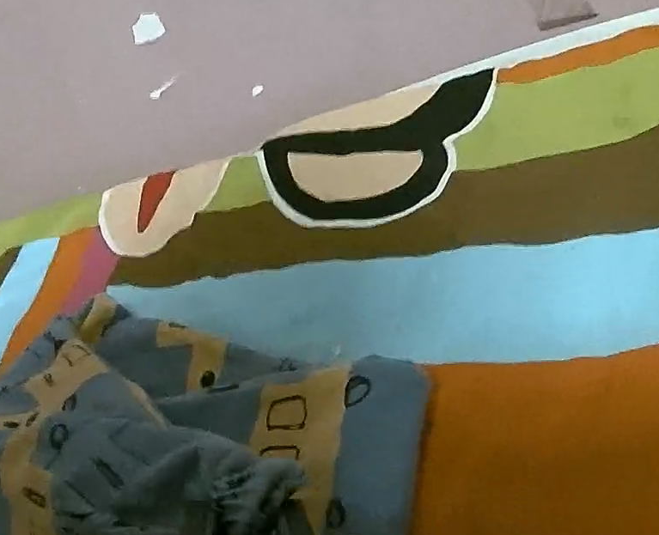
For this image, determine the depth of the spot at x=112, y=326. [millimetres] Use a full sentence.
From where the picture was taken, the spot at x=112, y=326 is about 306 millimetres away.
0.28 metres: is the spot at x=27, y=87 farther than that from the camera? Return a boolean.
true
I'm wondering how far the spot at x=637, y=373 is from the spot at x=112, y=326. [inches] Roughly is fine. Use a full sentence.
Going straight from the spot at x=112, y=326 to the spot at x=637, y=373 covers 9 inches.
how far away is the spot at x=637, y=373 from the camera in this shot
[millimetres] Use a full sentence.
From where the picture was taken, the spot at x=637, y=373 is about 184 millimetres away.
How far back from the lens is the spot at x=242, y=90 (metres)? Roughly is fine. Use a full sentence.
Looking through the camera, the spot at x=242, y=90 is about 0.48 metres away.
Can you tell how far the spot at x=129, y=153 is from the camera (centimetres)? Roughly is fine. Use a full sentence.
The spot at x=129, y=153 appears at a camera distance of 52 centimetres.
